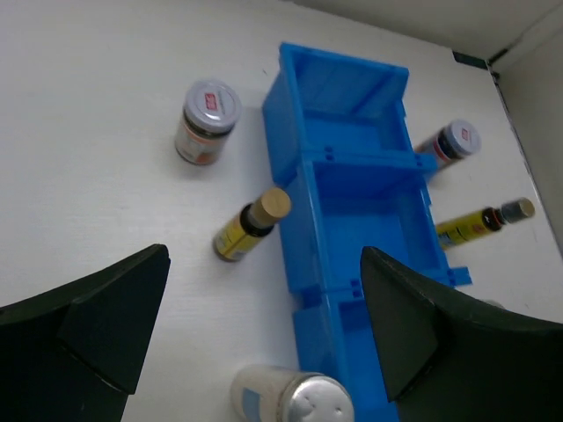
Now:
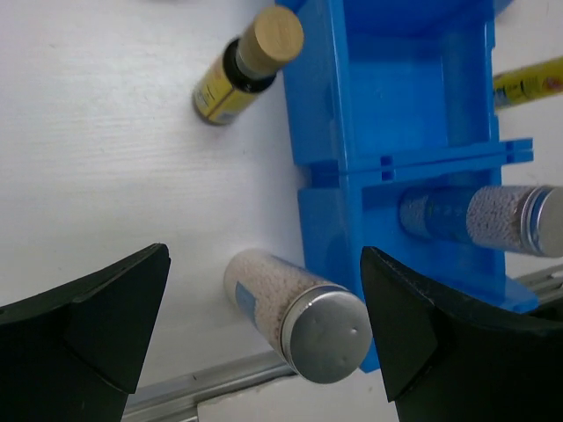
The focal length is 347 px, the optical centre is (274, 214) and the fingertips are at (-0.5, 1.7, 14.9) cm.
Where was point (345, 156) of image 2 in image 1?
[324, 279]
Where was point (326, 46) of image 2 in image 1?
[306, 204]
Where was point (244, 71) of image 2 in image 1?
[253, 223]
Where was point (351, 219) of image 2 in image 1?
[333, 330]
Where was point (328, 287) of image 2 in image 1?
[316, 374]
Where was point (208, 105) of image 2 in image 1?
[226, 246]
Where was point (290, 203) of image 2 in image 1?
[287, 324]
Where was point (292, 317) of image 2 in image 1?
[288, 398]
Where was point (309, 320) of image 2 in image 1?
[302, 398]
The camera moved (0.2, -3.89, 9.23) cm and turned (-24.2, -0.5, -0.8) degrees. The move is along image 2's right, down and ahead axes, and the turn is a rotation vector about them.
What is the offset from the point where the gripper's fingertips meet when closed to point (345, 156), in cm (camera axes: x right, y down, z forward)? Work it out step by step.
Match in image 1: (324, 279)
Lens distortion: small
Corrected for the turn = (324, 279) rotated by (24.2, 0.5, 0.8) degrees = (328, 131)
Shift in y = 131 - 156 = -25 px
Pixels from centre = 131 - 214 = -83 px
Depth = (focal length * move down - pixels from centre * move ahead) / shift = (347 * (-3.89) - (-83) * 9.23) / (-25) = (-1349.83 - (-766.09)) / (-25) = -583.74 / (-25) = 23.3 cm
Right of the camera = (x - centre x) * depth / focal length = (345 - 274) * 23.3 / 347 = 4.8 cm
Down from the camera = (y - centre y) * depth / focal length = (156 - 214) * 23.3 / 347 = -3.9 cm
Offset = (right, down, depth) - fingertips = (4.8, -3.9, 23.3) - (-0.5, 1.7, 14.9) = (5.3, -5.6, 8.4) cm
Is that point where the fingertips would close? no
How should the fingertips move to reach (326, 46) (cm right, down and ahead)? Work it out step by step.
Match in image 1: (306, 204)
Lens distortion: small, but the shift is too small to rely on once the turn is undone
Depth ≈ 24.0 cm
Right of the camera ≈ 3.6 cm
Down from the camera ≈ -11.8 cm
Offset = (right, down, depth) - fingertips = (3.6, -11.8, 24.0) - (-0.5, 1.7, 14.9) = (4.1, -13.5, 9.1) cm
Is that point where the fingertips would close? no
